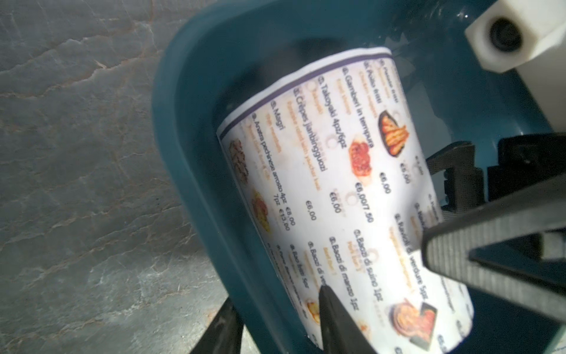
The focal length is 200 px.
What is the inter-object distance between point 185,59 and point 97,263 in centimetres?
13.0

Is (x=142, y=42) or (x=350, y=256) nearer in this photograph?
(x=350, y=256)

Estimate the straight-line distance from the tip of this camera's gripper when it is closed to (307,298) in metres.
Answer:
0.017

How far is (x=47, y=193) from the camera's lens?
0.390 ft

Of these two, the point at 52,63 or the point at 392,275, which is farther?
the point at 52,63

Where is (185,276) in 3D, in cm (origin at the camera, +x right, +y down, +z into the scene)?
(-6.6, 6.3, 13.6)

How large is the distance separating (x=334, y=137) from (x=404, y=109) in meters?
0.045

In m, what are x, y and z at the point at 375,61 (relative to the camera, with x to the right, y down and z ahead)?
(0.048, -0.057, 0.101)

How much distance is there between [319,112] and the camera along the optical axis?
96mm

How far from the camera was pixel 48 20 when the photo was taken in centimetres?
12.5

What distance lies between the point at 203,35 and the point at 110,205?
11.6 centimetres

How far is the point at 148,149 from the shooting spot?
0.444 feet

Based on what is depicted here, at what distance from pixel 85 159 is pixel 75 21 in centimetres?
8.5

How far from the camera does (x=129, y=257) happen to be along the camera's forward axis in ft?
0.420

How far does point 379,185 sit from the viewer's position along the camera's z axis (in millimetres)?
96

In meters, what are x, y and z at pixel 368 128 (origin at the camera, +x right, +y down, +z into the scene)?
(0.043, -0.023, 0.097)

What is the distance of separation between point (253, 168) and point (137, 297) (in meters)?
0.112

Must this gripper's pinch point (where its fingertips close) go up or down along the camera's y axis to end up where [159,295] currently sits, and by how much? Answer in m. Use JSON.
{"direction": "down", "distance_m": 0.022}

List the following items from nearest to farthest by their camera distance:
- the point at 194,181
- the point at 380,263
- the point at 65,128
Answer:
the point at 194,181, the point at 380,263, the point at 65,128

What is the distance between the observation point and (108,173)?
128 mm

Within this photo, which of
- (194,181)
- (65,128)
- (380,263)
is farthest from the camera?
(65,128)

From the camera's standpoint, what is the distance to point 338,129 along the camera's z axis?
96 millimetres

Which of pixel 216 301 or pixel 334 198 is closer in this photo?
pixel 334 198

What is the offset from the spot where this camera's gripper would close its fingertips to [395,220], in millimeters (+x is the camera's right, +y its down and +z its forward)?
(56, -31, 1)

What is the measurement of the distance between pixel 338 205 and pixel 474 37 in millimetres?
127

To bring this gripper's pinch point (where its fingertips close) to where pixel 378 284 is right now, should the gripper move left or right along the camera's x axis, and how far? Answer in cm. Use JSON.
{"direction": "right", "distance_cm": 4.6}

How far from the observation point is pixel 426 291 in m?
0.097
